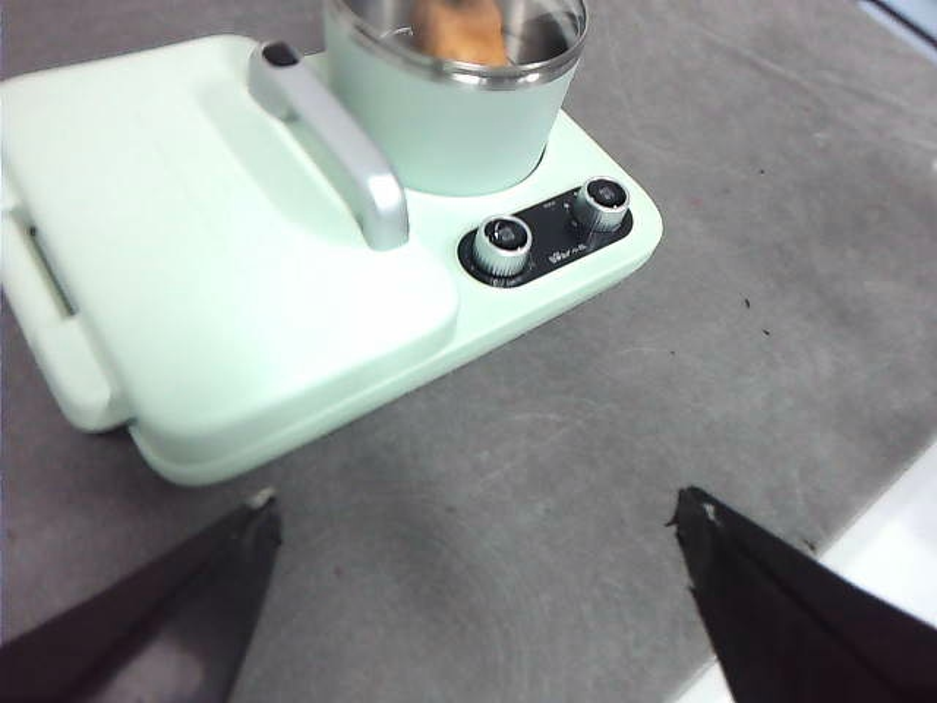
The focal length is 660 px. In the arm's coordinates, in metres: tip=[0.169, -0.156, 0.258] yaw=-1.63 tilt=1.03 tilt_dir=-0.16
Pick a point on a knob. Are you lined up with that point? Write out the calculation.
Knob: at (502, 242)
Spot straight below the gripper: below the picture
Offset right in the picture ~ 0.038 m
Offset up in the picture ~ 0.239 m
Picture right, in the arm's axes = (cos(yaw), sin(yaw)) = (cos(-1.63), sin(-1.63)) = (-0.059, -0.998)
Picture up, in the arm's axes = (-sin(yaw), cos(yaw)) = (0.998, -0.059)
Move = offset right * picture right + offset up * picture up = 0.038 * (-0.059, -0.998) + 0.239 * (0.998, -0.059) = (0.236, -0.052) m
Target = tip + move = (0.169, -0.156) + (0.236, -0.052) = (0.405, -0.208) m
Distance to move = sqrt(0.236**2 + (-0.052)**2) = 0.242 m
Lined up (within 0.02 m)? 0.242 >= 0.02, so no
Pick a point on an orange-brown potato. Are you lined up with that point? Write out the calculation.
Orange-brown potato: at (457, 30)
Spot straight below the gripper: below the picture
Offset right in the picture ~ -0.001 m
Offset up in the picture ~ 0.331 m
Picture right, in the arm's axes = (cos(yaw), sin(yaw)) = (cos(-1.63), sin(-1.63)) = (-0.059, -0.998)
Picture up, in the arm's axes = (-sin(yaw), cos(yaw)) = (0.998, -0.059)
Move = offset right * picture right + offset up * picture up = -0.001 * (-0.059, -0.998) + 0.331 * (0.998, -0.059) = (0.330, -0.019) m
Target = tip + move = (0.169, -0.156) + (0.330, -0.019) = (0.499, -0.175) m
Distance to move = sqrt(0.330**2 + (-0.019)**2) = 0.331 m
Lined up (within 0.02 m)? 0.331 >= 0.02, so no
